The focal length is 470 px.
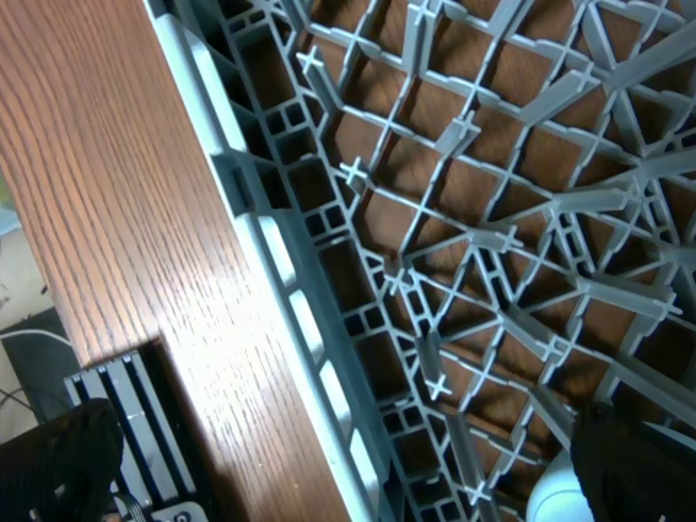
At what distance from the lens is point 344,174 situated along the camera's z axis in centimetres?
29.3

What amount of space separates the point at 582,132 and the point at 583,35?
2.28 inches

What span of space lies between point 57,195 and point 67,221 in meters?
0.020

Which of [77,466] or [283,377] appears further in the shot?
[283,377]

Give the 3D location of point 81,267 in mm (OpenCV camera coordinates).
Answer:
(-190, 5, 332)

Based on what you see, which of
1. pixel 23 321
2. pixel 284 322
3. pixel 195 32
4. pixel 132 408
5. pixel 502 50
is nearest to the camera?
pixel 284 322

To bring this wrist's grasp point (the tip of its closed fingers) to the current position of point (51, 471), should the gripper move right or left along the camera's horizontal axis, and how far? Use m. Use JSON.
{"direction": "left", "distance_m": 0.046}

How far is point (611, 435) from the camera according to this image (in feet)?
0.268

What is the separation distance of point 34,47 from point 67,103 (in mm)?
46

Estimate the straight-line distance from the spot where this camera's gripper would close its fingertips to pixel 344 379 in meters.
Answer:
0.174

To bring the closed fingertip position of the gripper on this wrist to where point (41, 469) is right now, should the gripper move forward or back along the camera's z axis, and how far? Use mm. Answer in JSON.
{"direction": "back", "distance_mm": 22}

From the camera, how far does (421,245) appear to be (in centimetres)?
29.9

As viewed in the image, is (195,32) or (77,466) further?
(195,32)

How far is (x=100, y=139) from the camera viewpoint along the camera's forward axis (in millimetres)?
324

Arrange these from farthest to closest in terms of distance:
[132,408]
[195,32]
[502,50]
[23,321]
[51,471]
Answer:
[23,321], [132,408], [502,50], [195,32], [51,471]

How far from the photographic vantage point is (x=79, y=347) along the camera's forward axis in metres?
0.336

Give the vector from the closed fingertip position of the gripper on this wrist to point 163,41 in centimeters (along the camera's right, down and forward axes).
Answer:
(-8.1, -13.3, 11.4)

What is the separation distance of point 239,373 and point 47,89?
0.241m

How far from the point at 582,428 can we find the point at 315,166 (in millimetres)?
234

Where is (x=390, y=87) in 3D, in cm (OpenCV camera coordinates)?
(2.7, -10.8, 29.3)

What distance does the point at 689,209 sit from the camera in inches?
10.99

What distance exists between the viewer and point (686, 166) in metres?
0.262

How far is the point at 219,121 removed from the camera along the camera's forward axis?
230 mm

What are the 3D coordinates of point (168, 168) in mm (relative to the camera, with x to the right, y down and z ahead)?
(-123, -63, 320)

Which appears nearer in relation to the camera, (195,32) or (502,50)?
(195,32)

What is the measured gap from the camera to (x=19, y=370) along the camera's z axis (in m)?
1.298

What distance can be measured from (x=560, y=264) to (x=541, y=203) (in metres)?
0.039
